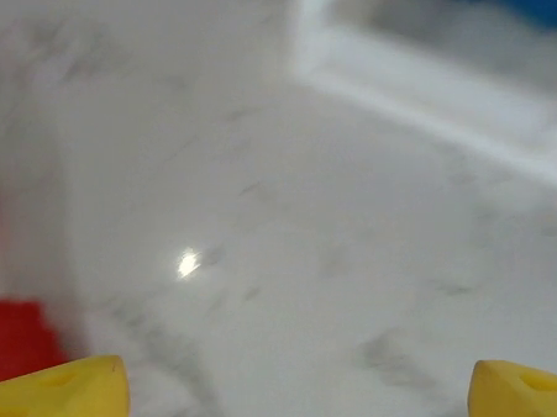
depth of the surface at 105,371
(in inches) 3.4 inches
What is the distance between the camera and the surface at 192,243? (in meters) 0.231 meters
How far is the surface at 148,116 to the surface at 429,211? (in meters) 0.149 meters
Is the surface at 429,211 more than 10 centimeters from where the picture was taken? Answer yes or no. yes
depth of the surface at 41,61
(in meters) 0.284 meters
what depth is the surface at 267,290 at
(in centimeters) 21.5 centimeters
